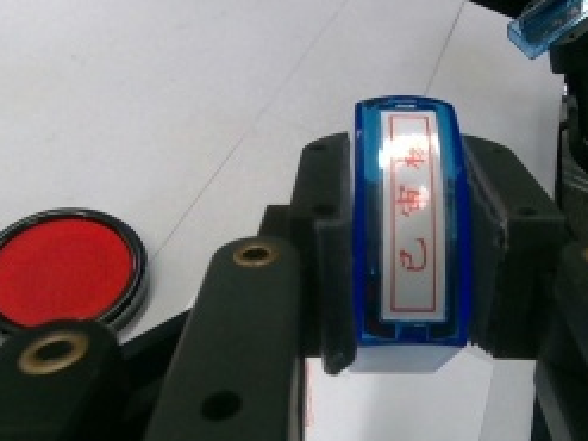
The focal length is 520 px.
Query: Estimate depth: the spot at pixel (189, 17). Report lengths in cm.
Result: 38.8
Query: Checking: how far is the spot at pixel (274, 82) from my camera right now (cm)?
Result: 35.9
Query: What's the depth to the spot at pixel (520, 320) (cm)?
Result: 8.7
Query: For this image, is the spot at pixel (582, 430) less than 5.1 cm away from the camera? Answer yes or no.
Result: No
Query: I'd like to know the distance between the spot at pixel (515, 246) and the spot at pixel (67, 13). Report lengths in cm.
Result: 37.1
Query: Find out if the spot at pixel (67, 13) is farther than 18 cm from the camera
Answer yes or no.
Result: Yes
